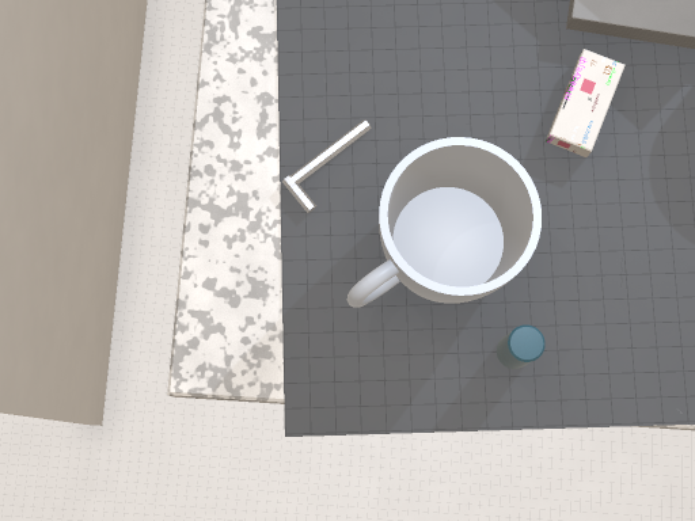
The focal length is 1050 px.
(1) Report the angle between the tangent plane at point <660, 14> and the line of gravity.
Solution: 90 degrees
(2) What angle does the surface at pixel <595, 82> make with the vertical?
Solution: 90 degrees
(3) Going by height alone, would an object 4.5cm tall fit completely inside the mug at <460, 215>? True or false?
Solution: true
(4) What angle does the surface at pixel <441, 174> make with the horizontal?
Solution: 83 degrees
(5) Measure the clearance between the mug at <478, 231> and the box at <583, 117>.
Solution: 5.3cm
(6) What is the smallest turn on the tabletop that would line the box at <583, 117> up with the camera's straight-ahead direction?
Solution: 22 degrees
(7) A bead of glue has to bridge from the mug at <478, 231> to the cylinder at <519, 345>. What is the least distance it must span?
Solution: 2.5cm
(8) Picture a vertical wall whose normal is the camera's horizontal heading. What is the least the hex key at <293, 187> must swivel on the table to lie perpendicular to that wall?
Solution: 50 degrees
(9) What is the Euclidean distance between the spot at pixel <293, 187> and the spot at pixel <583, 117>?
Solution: 19.4cm
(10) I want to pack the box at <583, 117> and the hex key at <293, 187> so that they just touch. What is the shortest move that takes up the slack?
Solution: 11.6cm
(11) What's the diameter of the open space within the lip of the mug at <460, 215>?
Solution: 8.4cm
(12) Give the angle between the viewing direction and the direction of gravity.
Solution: 11 degrees
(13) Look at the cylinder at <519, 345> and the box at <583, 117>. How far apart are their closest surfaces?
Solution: 12.8cm
